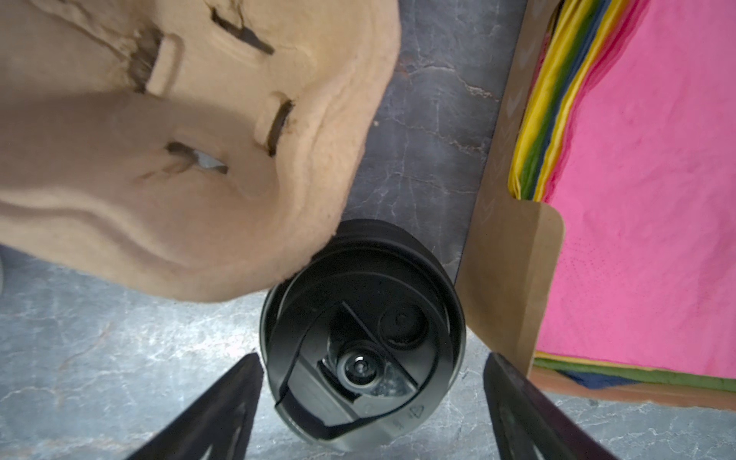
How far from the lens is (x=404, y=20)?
12.2 cm

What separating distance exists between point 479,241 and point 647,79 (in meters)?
0.082

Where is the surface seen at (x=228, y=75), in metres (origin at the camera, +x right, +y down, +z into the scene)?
(-0.054, -0.051, 0.096)

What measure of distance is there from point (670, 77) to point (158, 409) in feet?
0.837

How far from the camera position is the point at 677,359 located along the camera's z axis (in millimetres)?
120

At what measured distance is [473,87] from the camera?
5.22 inches

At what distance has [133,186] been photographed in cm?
6.9

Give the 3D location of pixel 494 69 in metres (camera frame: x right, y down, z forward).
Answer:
(0.063, -0.073, 0.133)

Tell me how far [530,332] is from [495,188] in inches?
2.44

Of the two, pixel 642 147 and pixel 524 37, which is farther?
pixel 524 37

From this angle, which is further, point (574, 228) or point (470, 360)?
point (470, 360)

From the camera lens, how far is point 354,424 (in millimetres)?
105

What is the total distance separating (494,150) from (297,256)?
113 mm

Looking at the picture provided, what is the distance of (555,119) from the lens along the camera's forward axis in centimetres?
9.9

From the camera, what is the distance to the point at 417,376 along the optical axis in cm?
10.5

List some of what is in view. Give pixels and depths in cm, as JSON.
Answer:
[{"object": "overlapping pulp carrier", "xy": [179, 159], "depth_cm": 9.4}, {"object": "black sip lid", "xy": [360, 318], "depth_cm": 9.8}, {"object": "cardboard napkin box", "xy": [506, 259], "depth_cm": 10.9}]

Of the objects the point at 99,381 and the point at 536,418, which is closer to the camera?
the point at 536,418

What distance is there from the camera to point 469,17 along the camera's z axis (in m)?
0.127
